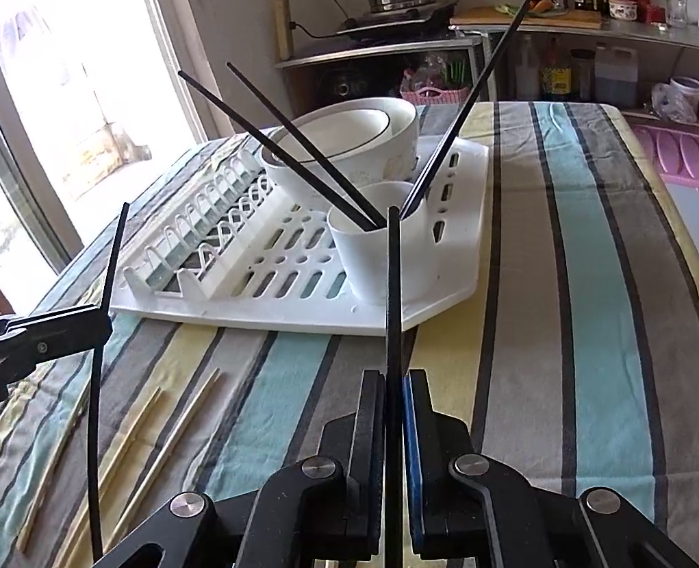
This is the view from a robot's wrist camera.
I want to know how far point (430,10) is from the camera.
1081 mm
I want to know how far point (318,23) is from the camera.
1451 mm
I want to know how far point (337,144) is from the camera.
420 mm
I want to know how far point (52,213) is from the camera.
925 mm
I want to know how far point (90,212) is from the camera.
2849 mm
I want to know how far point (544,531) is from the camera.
56 mm
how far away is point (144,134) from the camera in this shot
2851 mm
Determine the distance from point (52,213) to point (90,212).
2324 mm
